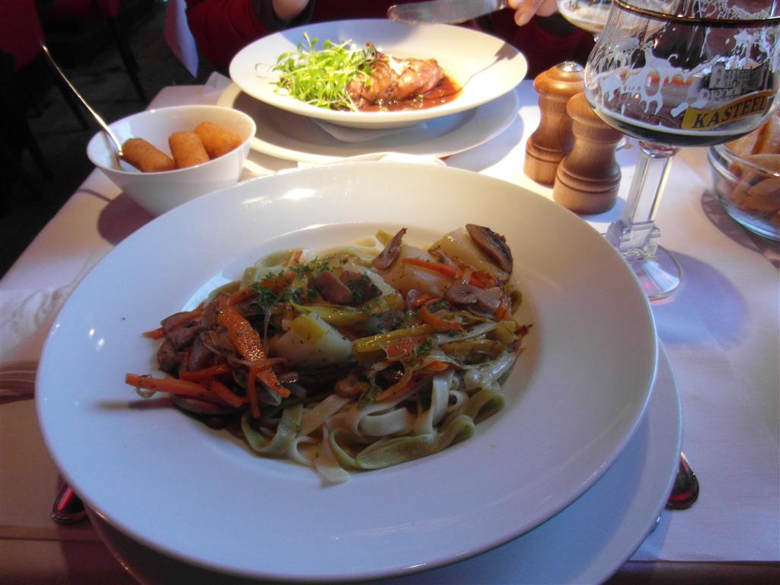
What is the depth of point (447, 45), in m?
0.557
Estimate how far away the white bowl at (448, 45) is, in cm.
58.0
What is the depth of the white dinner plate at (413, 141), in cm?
59.2
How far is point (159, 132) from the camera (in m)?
0.402
